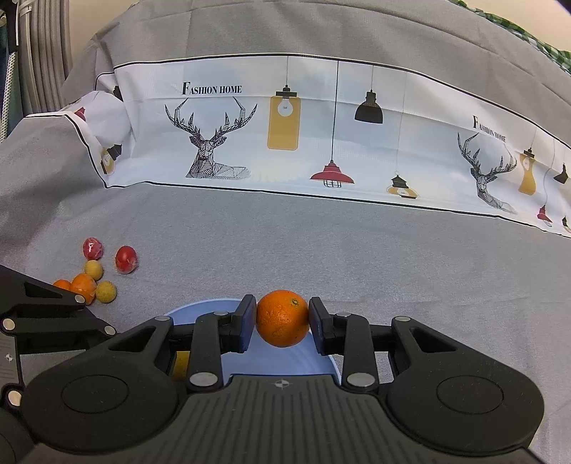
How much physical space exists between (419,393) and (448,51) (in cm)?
60.9

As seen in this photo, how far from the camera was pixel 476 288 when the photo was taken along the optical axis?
0.294 metres

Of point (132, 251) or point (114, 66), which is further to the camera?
point (114, 66)

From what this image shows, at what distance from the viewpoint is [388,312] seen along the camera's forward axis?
274 mm

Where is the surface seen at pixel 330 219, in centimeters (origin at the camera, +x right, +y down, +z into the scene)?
(7.1, -3.0, 39.5)

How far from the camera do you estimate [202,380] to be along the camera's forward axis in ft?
0.180

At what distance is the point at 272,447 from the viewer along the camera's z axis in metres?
0.035

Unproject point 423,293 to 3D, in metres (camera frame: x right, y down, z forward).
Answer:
(0.174, 0.067, 0.292)

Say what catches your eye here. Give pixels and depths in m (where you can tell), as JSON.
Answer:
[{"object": "white printed band", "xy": [321, 135]}, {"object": "orange", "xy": [282, 317], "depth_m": 0.132}]

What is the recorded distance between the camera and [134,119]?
468mm

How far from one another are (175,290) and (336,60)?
47.9 cm

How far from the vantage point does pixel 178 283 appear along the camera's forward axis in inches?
11.64

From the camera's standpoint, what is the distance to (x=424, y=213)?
0.416m

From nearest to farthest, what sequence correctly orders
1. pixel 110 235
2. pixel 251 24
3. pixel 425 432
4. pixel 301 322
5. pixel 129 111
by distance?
pixel 425 432 → pixel 301 322 → pixel 110 235 → pixel 251 24 → pixel 129 111

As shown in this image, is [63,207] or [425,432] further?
[63,207]

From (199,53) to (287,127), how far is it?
9.91 inches

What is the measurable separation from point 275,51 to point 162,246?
412mm

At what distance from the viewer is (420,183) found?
1.566 feet
